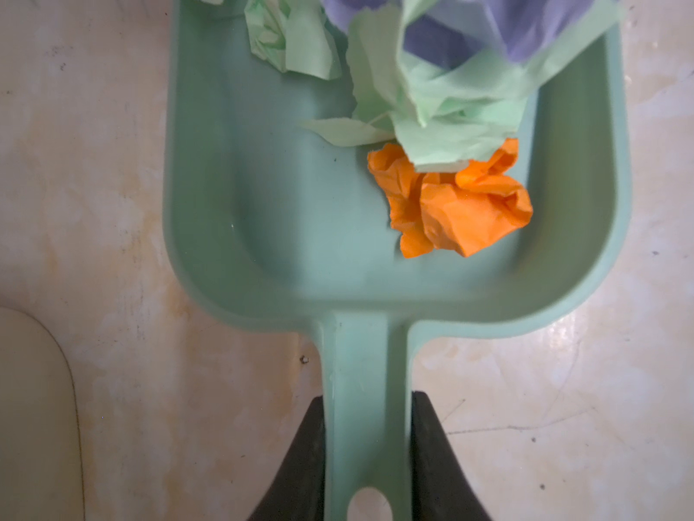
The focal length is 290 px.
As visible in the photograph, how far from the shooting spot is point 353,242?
11.4cm

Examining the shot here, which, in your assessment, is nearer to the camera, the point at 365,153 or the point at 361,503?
the point at 361,503

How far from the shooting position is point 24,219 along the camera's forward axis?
0.503 ft

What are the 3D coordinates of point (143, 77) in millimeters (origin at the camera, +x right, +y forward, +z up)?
(-88, 130, 75)

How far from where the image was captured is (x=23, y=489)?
141 mm

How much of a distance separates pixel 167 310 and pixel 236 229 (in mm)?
53

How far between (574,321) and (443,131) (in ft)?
0.266

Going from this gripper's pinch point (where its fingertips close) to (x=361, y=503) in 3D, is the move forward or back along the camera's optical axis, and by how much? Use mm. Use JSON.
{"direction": "back", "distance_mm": 36}

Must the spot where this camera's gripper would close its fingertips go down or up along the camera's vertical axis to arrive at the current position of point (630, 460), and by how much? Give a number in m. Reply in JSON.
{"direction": "down", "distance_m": 0.021}

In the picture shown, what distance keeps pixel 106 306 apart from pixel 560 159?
0.201m

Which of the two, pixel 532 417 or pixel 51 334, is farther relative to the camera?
pixel 51 334

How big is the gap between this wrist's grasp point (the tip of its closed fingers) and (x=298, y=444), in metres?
0.031

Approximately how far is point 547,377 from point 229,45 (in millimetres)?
172

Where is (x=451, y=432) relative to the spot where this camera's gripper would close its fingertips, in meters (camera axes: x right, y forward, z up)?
(0.037, 0.020, -0.016)

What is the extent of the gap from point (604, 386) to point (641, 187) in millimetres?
67

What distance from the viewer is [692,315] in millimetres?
93

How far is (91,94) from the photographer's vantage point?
0.137 meters

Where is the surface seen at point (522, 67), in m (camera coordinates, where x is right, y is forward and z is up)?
(0.039, 0.060, 0.040)

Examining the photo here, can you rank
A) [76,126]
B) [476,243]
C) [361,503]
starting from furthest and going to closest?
1. [76,126]
2. [476,243]
3. [361,503]

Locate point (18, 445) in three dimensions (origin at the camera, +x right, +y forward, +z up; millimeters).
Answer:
(-143, 139, -75)

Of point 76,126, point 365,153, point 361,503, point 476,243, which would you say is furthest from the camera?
point 76,126

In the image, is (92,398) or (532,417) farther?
(92,398)

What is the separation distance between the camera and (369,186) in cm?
11.1

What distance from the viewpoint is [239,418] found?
5.40 inches

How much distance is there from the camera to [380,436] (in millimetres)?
75

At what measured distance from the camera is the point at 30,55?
5.60 inches

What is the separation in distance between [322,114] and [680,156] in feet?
0.405
